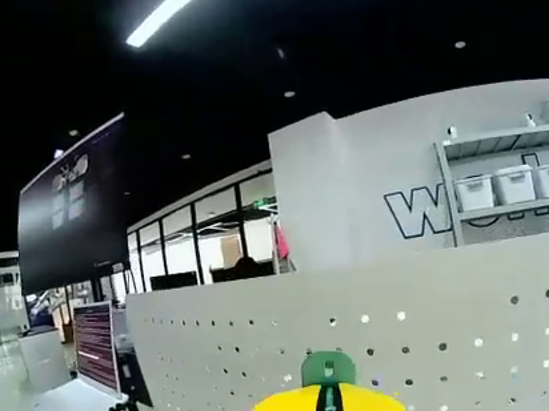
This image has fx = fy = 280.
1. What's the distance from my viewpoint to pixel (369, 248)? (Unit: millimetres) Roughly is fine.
It's roughly 2568 mm from the lens.
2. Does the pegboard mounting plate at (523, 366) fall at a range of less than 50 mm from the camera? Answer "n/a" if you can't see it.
no
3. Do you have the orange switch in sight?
no
